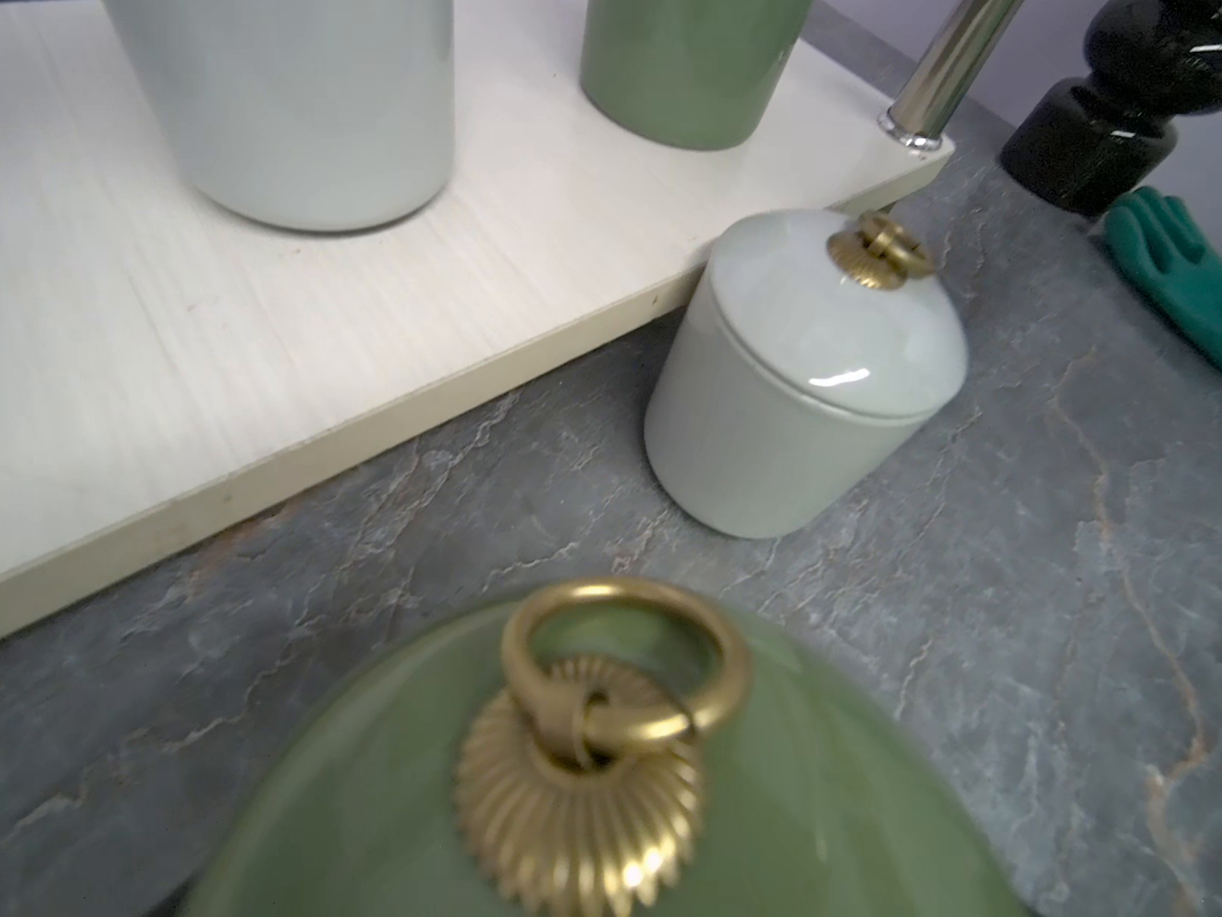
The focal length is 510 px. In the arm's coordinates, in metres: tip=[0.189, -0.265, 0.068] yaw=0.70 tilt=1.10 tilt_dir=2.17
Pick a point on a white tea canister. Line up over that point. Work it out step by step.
White tea canister: at (818, 358)
Spot straight below the gripper: (539, 776)
Gap right in the picture ~ 0.053 m
Gap up in the picture ~ 0.076 m
Picture right, in the arm's axes = (cos(yaw), sin(yaw)) = (cos(0.70), sin(0.70)) = (0.765, 0.644)
Picture up, in the arm's axes = (-sin(yaw), cos(yaw)) = (-0.644, 0.765)
Move = gap right * picture right + gap up * picture up = 0.053 * (0.765, 0.644) + 0.076 * (-0.644, 0.765) = (-0.008, 0.092) m
Target = tip + move = (0.189, -0.265) + (-0.008, 0.092) = (0.181, -0.173) m
Length of the move = sqrt((-0.008)**2 + 0.092**2) = 0.092 m
Lined up already (within 0.02 m)? 0.092 >= 0.02, so no
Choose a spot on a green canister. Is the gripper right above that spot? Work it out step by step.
Green canister: at (680, 62)
Spot straight below the gripper: (539, 776)
Gap right in the picture ~ 0.028 m
Gap up in the picture ~ 0.190 m
Picture right, in the arm's axes = (cos(yaw), sin(yaw)) = (cos(0.70), sin(0.70)) = (0.765, 0.644)
Picture up, in the arm's axes = (-sin(yaw), cos(yaw)) = (-0.644, 0.765)
Move = gap right * picture right + gap up * picture up = 0.028 * (0.765, 0.644) + 0.190 * (-0.644, 0.765) = (-0.101, 0.163) m
Target = tip + move = (0.189, -0.265) + (-0.101, 0.163) = (0.088, -0.102) m
Length of the move = sqrt((-0.101)**2 + 0.163**2) = 0.192 m
Lined up (within 0.02 m)? 0.192 >= 0.02, so no
